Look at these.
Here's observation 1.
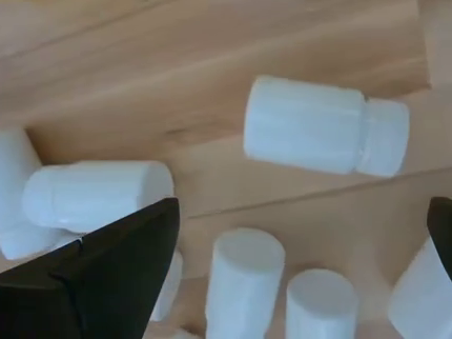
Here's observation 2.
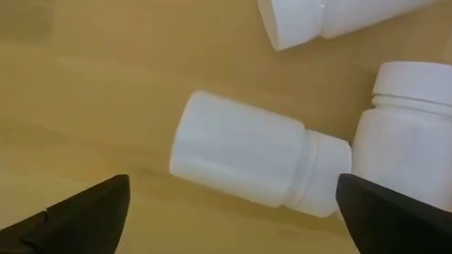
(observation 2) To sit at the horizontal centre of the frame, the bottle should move left.
